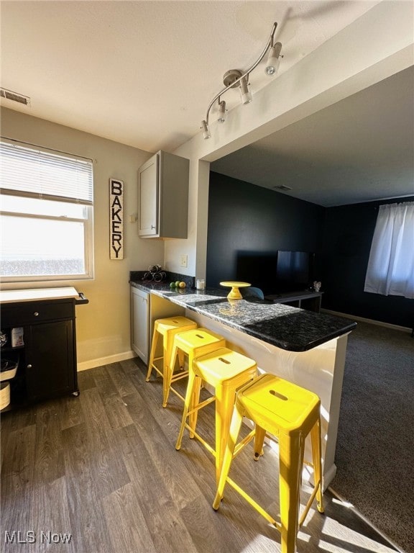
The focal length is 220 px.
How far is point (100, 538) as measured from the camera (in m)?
0.98

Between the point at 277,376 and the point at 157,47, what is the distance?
6.67 ft

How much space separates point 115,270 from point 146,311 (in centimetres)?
65

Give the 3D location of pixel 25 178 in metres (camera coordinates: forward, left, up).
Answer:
(1.93, 1.63, 0.88)

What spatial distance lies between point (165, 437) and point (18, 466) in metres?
0.88

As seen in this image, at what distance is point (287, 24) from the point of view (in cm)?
107

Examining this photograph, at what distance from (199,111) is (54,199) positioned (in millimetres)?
1552

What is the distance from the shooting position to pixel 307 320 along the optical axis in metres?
1.24

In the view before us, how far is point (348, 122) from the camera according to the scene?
1.81 m

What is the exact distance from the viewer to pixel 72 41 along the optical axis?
1.20 m

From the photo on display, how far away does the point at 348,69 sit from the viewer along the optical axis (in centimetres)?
105

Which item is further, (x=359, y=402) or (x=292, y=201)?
(x=292, y=201)

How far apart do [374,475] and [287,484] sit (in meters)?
0.96

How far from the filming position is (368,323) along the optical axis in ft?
14.5

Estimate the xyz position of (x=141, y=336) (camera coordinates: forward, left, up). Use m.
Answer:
(2.34, 0.71, -0.65)

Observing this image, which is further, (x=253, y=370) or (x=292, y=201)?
(x=292, y=201)

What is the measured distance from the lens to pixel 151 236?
2256mm

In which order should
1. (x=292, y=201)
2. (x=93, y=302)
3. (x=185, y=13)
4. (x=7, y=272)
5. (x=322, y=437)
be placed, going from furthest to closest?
(x=292, y=201), (x=93, y=302), (x=7, y=272), (x=322, y=437), (x=185, y=13)

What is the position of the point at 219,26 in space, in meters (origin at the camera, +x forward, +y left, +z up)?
(1.09, -0.06, 1.26)

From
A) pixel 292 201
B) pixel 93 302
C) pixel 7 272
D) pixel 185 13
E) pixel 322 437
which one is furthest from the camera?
pixel 292 201

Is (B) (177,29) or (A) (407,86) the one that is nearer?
(B) (177,29)

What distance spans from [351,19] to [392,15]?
7.2 inches

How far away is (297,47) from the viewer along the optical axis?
3.84 feet
